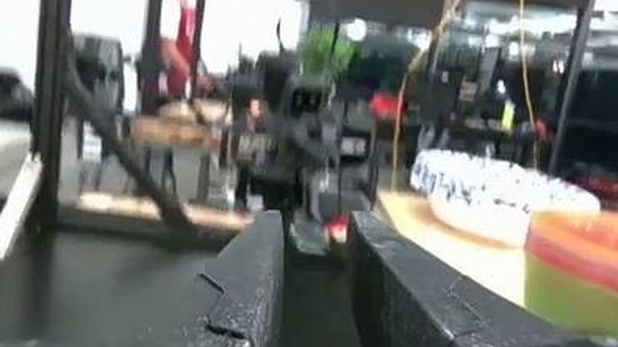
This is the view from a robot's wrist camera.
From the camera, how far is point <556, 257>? ~32.4 centimeters.
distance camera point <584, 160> ~479.2 centimeters.
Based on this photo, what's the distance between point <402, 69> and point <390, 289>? ~455.7 centimeters.
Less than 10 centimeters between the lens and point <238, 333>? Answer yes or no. Yes.
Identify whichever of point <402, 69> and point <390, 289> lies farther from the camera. Point <402, 69>.
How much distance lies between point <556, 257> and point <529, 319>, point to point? ~28.9 centimeters.
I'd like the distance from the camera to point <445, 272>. ~7.9 centimeters.
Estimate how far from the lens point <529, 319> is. ~6.6 centimeters.
